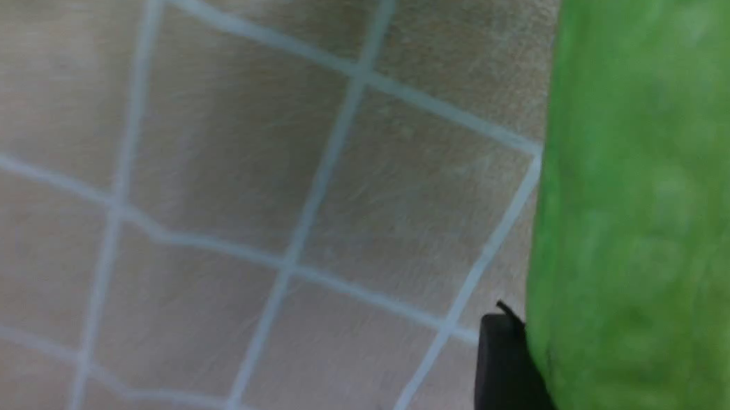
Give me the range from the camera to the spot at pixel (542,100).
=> 13.1 cm
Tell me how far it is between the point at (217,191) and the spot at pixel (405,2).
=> 6.0 cm
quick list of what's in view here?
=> A blurry green object, a dark piece at the bottom edge, and a brownish surface with pale lines.
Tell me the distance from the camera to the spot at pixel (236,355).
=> 16.8 cm
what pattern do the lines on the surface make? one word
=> Grid.
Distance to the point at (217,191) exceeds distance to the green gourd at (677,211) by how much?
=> 7.8 cm
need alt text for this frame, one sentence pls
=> Close-up of a blurry green object over a brownish surface marked with a pale grid.
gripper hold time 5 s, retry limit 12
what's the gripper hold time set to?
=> The gripper hold time is set to 5 s.
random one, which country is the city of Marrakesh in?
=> Marrakesh is in Morocco.
